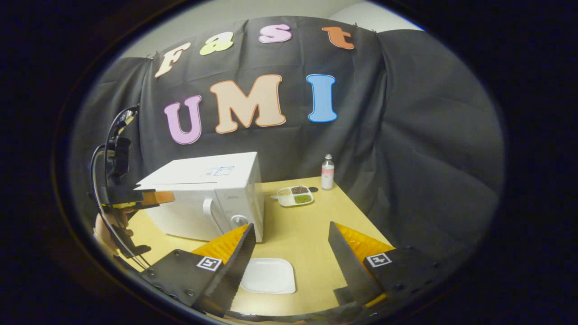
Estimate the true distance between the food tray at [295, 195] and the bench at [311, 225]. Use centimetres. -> Roughly 21.4 centimetres
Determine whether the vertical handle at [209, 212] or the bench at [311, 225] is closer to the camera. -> The vertical handle
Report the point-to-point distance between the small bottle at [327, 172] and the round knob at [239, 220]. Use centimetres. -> Roughly 46.6 centimetres
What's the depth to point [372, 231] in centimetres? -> Roughly 38.3 centimetres
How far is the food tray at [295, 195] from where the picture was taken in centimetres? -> Roughly 65.3 centimetres
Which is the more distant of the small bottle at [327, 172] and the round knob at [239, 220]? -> The small bottle
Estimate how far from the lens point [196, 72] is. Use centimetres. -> Roughly 49.6 centimetres
